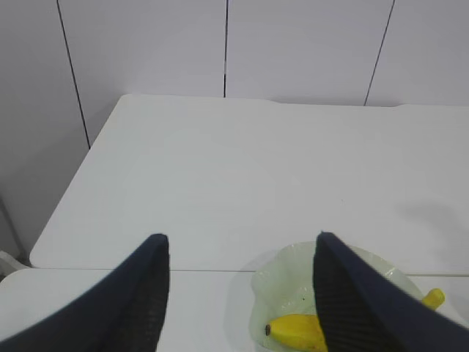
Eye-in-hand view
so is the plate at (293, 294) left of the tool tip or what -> No.
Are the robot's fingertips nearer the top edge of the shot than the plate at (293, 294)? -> Yes.
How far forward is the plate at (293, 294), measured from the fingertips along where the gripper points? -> About 28.5 cm.
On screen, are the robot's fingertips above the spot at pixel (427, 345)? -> Yes.
